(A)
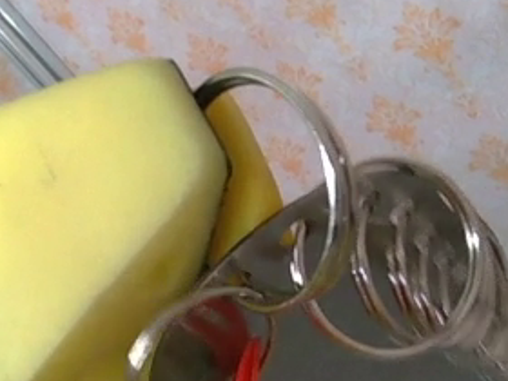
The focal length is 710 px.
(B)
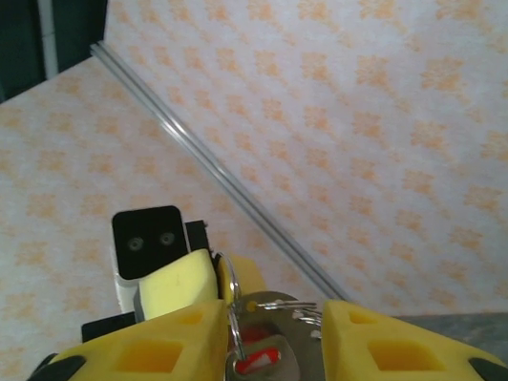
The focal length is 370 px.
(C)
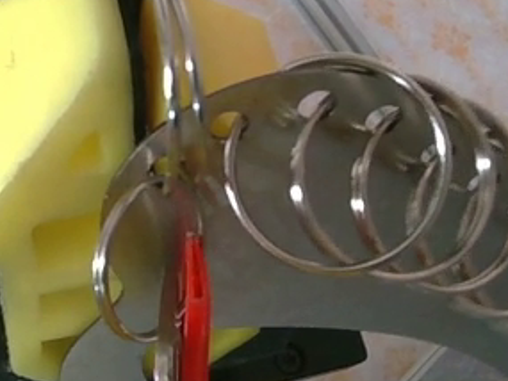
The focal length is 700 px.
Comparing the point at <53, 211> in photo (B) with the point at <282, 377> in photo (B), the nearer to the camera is the point at <282, 377> in photo (B).
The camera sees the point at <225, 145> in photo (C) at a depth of 7.5 cm.
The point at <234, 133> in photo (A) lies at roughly 7.7 cm from the camera.
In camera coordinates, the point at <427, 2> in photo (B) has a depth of 40.5 cm.
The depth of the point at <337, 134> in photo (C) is 9.0 cm.
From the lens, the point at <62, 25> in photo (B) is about 256.0 cm away.
